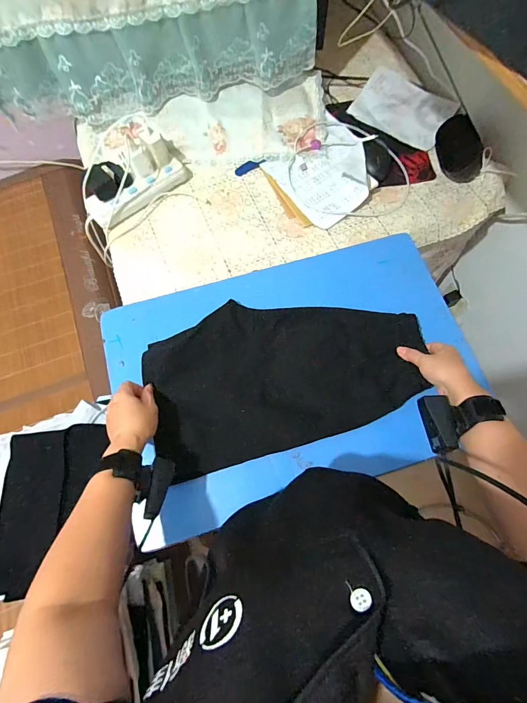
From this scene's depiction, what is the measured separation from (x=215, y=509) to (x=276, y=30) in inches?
33.67

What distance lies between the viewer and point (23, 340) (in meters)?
0.98

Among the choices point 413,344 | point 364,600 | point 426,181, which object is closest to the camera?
point 364,600

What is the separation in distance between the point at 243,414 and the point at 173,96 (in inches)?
27.78

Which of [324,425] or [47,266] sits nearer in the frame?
[324,425]

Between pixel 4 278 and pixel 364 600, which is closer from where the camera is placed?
pixel 364 600

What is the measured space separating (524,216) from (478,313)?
12.49 inches

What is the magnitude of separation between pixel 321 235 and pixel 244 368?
323 millimetres

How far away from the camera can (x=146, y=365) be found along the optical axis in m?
0.56

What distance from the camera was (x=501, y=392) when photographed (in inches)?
39.55

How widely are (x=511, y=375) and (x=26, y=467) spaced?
45.98 inches

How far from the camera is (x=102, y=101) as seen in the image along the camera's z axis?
717 millimetres

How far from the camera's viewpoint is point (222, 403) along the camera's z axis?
57.2 cm

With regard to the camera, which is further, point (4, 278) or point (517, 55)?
point (4, 278)

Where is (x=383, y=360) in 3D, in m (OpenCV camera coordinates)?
(0.194, 0.015, 0.572)

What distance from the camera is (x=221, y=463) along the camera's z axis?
0.54 m

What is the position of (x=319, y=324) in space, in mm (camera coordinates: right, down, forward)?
(93, -46, 590)

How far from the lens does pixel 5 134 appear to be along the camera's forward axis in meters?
1.04

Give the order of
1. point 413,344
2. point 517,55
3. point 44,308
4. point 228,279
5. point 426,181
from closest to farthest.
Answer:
point 517,55 → point 413,344 → point 228,279 → point 426,181 → point 44,308

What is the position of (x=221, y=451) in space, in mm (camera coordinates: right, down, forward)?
(-65, 155, 549)

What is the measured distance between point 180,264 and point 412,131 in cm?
60.7

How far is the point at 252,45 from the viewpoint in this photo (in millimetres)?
698

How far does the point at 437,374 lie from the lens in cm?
49.2
